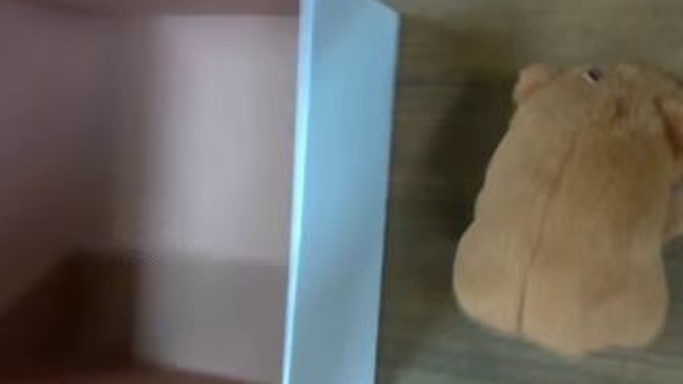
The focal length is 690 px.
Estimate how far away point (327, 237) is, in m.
0.263
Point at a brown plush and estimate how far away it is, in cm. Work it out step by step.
Position in the image: (584, 203)
Opposite edges: (543, 347), (622, 67)
Apparent size = √((622 - 543)² + (347 - 67)²) = 291 px
Real size ≈ 9.9 cm
Depth = focal length · real size / apparent size = 690 · 9.9 / 291 = 23.5 cm
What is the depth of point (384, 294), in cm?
32.4
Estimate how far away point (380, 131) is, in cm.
31.0
